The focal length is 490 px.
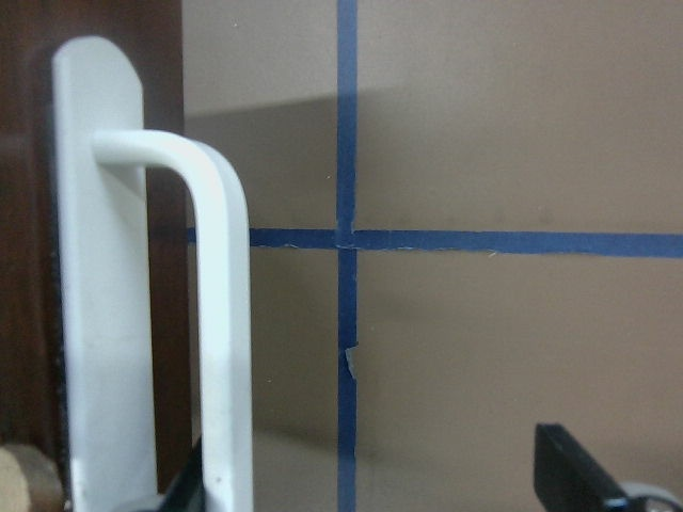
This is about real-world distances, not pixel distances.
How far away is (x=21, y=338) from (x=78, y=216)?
32 mm

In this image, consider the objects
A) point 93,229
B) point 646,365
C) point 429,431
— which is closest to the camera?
point 93,229

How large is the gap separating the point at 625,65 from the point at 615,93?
12 millimetres

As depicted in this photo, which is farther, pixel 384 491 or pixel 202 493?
pixel 384 491

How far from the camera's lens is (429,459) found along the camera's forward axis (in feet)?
0.790

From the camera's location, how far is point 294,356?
260 mm

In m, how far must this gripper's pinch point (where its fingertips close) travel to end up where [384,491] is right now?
0.109

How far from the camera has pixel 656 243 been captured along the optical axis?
20.4 cm

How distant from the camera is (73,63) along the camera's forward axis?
0.110 meters

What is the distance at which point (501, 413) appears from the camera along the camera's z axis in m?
0.229

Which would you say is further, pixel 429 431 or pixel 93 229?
pixel 429 431

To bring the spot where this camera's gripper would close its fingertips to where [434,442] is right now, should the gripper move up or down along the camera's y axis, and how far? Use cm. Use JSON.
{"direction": "down", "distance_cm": 3.2}

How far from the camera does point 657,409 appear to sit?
0.683ft

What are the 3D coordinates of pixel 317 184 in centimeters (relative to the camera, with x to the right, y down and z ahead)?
(-1.5, -3.5, 24.9)

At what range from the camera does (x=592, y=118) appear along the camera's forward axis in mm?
209

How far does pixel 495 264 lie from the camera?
22.5 centimetres

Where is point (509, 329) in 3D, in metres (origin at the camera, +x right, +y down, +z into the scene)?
(0.074, 0.035, 0.225)

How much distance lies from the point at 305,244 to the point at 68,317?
0.488 feet

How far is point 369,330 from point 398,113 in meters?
0.106

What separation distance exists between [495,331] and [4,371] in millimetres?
186

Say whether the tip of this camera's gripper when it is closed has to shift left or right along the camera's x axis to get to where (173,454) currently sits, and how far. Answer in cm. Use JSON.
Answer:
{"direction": "left", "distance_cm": 6.2}

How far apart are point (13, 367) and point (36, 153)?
5.1 cm

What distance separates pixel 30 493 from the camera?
11.3 cm

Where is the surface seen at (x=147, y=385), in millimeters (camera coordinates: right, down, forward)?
(-51, 34, 127)

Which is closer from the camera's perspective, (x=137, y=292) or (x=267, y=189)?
(x=137, y=292)

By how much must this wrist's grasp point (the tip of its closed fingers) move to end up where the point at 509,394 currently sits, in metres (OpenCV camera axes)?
(0.064, 0.005, 0.067)

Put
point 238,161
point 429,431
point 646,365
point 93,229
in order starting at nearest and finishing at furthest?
1. point 93,229
2. point 646,365
3. point 429,431
4. point 238,161
